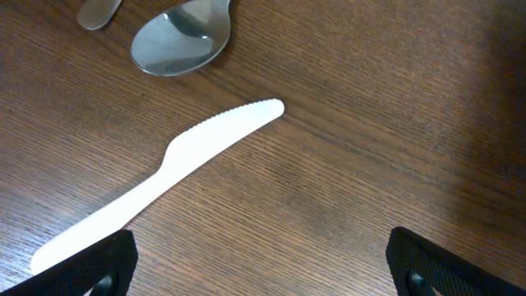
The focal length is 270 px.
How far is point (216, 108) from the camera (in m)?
0.163
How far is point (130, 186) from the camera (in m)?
0.161
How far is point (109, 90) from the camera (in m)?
0.164
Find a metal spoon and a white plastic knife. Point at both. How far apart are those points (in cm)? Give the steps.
Metal spoon: at (182, 39), depth ~ 16.1 cm
White plastic knife: at (210, 136), depth ~ 16.0 cm
Difference in the image plane ~ 6.2 cm
Depth difference = 16.1 - 16.0 = 0.1 cm
Total distance = sqrt(difference in the image plane**2 + depth difference**2) = sqrt(6.2**2 + 0.1**2) = 6.2 cm
